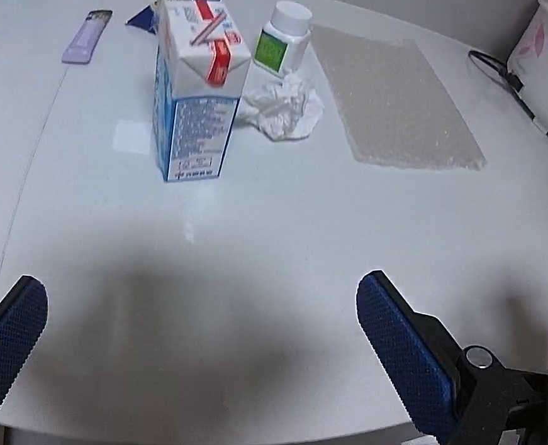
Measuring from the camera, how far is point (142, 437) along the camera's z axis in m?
0.176

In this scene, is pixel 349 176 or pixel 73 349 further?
pixel 349 176

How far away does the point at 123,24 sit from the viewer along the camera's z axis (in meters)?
0.353

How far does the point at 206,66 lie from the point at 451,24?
58.9 cm

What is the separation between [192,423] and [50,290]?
0.371ft

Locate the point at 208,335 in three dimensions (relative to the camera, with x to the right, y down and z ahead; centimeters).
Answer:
(-3.6, 6.7, 21.8)

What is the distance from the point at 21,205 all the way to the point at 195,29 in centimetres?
16.1

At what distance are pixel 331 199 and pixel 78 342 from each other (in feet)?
0.681

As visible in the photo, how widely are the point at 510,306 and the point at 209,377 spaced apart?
0.273m

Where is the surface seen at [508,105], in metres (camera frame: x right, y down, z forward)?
(0.396, -0.173, 0.532)

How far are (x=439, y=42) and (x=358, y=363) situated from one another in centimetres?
56.2

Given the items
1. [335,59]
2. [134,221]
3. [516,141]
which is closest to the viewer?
[134,221]

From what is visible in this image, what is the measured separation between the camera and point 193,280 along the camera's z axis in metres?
0.233

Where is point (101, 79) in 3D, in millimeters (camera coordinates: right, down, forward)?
(-149, -125, 299)

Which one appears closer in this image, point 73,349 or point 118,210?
point 73,349

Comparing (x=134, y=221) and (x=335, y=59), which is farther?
(x=335, y=59)

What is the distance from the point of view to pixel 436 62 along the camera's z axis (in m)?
0.515

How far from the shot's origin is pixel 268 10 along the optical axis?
0.447 metres

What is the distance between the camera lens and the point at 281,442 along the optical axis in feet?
0.649

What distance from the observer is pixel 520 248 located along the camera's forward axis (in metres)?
0.350

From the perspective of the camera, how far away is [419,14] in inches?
21.90

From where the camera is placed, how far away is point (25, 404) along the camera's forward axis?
6.33 inches

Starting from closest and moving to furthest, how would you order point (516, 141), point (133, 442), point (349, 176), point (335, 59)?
point (133, 442)
point (349, 176)
point (335, 59)
point (516, 141)
